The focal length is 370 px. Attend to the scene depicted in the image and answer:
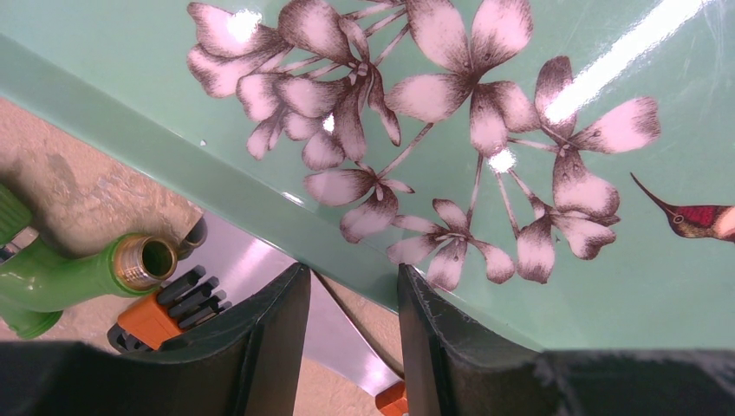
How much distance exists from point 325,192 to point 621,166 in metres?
0.105

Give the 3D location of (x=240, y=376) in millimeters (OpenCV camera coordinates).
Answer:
(-25, 31, 69)

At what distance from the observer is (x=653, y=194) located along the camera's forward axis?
131mm

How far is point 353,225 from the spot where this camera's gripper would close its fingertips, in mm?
19

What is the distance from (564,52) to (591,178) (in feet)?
0.150

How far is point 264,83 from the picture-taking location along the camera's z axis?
0.125 metres

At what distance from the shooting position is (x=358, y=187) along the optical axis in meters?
0.141

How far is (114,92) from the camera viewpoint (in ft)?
0.435

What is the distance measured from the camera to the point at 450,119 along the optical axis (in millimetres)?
125

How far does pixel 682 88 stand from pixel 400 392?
17.0cm

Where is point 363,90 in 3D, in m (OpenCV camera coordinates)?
(-0.003, -0.040, 0.123)

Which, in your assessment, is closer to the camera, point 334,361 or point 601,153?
point 601,153

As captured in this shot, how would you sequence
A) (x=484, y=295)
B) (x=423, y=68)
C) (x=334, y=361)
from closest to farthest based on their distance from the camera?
(x=423, y=68), (x=484, y=295), (x=334, y=361)

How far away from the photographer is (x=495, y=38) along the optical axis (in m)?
0.113

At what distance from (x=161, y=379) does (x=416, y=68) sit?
0.106 m

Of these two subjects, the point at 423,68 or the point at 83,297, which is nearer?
the point at 423,68

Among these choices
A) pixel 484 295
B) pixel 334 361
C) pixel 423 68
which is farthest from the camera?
pixel 334 361

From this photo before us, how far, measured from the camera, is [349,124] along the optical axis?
0.423 feet

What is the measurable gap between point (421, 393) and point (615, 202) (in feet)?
0.353

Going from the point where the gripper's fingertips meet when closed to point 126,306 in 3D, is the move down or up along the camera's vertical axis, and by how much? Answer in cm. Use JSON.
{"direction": "down", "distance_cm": 2.6}

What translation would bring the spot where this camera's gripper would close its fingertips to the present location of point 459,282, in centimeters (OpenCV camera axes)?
(4.5, 0.6, 1.0)

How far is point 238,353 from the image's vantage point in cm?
6.8

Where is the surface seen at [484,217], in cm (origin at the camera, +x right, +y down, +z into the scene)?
(4.3, 0.2, 14.3)

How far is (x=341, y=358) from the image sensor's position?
7.59 inches

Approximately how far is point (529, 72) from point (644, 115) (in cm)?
4.0

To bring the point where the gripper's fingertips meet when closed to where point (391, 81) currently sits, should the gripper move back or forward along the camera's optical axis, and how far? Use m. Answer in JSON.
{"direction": "back", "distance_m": 0.027}
